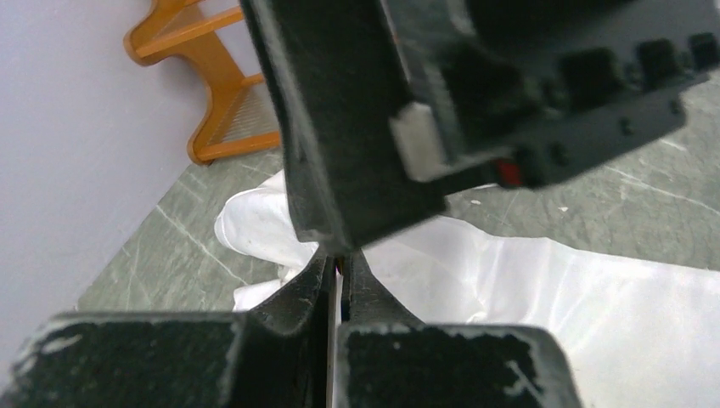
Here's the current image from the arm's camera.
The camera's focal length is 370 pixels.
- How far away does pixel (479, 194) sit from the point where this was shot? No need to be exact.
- 32 cm
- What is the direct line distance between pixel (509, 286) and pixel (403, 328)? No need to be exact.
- 24 cm
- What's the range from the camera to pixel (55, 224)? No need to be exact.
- 42 cm
